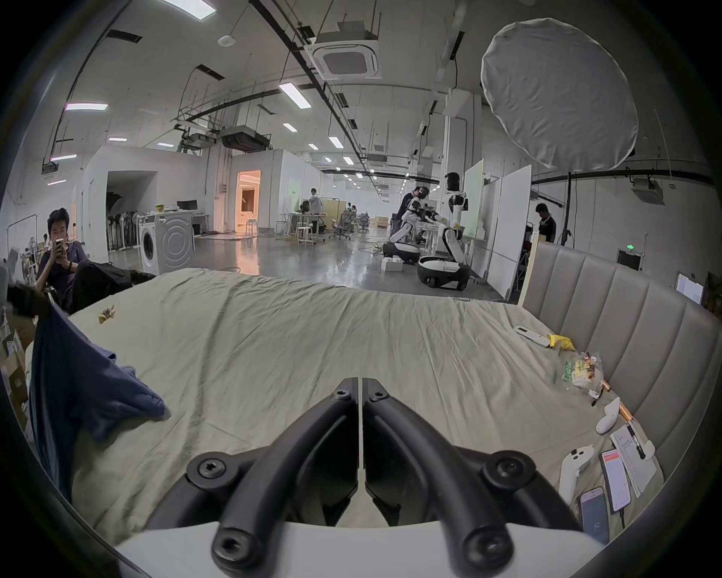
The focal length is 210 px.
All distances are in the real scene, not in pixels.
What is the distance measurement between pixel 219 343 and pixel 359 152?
7772 mm

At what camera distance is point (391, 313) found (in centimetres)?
75.4

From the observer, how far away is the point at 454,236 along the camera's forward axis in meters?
2.633

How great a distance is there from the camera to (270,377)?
392 millimetres

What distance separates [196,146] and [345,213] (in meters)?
5.882

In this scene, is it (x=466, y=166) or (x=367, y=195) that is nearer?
(x=466, y=166)

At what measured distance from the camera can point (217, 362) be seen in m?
0.392

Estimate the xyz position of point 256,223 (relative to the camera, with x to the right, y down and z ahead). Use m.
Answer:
(-3.414, -2.143, 6.233)

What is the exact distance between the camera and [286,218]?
6.421 m

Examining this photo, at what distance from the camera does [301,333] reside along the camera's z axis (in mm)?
568

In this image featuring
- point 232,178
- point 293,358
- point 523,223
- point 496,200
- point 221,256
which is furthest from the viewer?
point 232,178

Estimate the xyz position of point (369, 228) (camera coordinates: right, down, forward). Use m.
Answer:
(0.243, -1.914, 6.508)

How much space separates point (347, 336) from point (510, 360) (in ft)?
1.572

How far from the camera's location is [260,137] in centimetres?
527.4

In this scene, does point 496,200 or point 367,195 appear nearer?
point 496,200

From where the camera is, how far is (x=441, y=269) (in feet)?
8.670

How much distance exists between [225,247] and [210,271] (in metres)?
4.420

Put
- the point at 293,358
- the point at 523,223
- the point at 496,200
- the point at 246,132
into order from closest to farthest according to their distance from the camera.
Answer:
the point at 293,358 < the point at 523,223 < the point at 496,200 < the point at 246,132

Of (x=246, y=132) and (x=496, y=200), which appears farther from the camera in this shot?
(x=246, y=132)

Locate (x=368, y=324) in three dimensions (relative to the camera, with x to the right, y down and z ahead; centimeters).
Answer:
(2.2, 10.9, 66.2)

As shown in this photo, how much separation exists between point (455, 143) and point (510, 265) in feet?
14.558

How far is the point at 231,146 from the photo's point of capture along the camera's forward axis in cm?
512.0

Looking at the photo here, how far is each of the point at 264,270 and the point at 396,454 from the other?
3396mm
